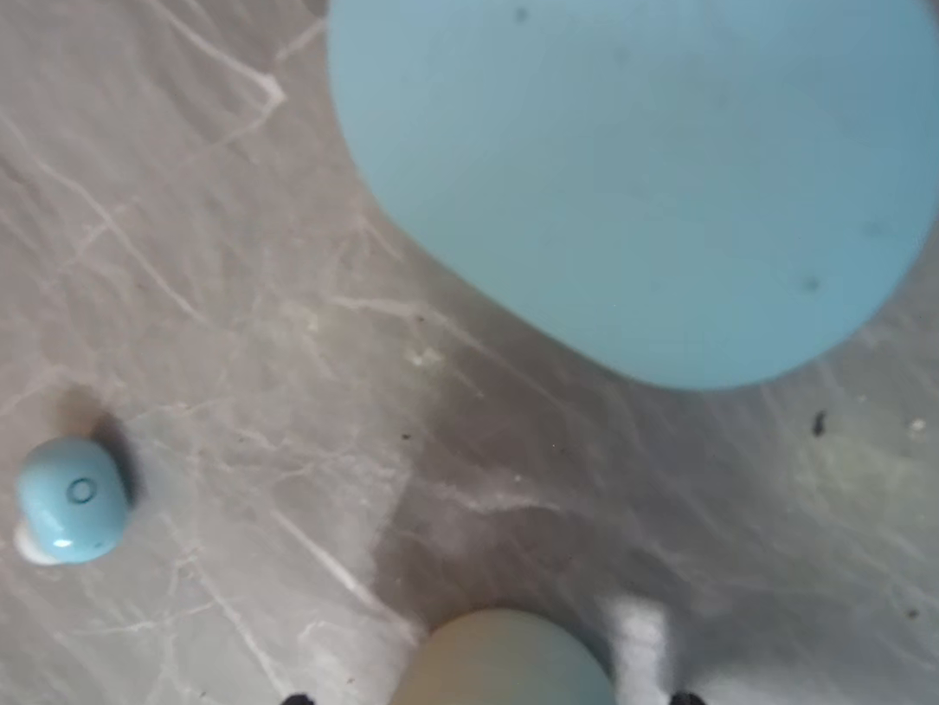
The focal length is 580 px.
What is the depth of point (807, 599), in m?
0.092
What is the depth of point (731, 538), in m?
0.091
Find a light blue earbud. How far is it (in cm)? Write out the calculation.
Position in the image: (74, 503)
Endpoints: (72, 437), (72, 562)
Apparent span = 562 - 437 = 125 px
True span ≈ 2.1 cm
Depth = focal length * true span / apparent span = 580 * 2.1 / 125 = 9.7 cm
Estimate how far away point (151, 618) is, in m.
0.124
